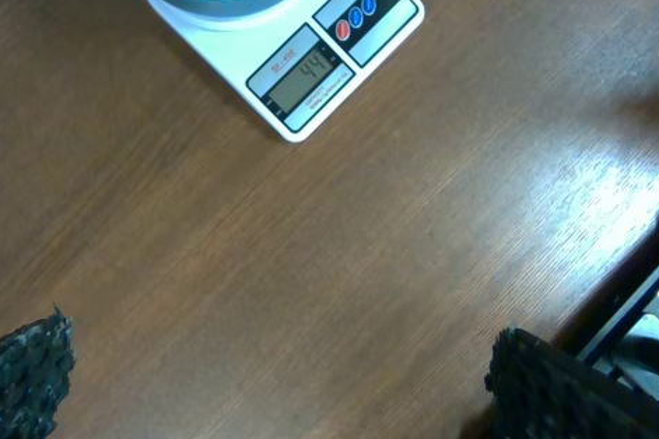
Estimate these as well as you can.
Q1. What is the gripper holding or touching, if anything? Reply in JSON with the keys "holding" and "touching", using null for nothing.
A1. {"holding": null, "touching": null}

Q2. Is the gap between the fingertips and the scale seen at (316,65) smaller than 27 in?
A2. Yep

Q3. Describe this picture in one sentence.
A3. A white digital scale sits at the top of a brown wood-grain surface, with dark, rough-textured gripper fingers at the lower corners and a bright reflection on the right.

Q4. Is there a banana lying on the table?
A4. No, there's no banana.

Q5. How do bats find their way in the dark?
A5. Many bats use echolocation, making high-pitched calls and listening for the echoes.

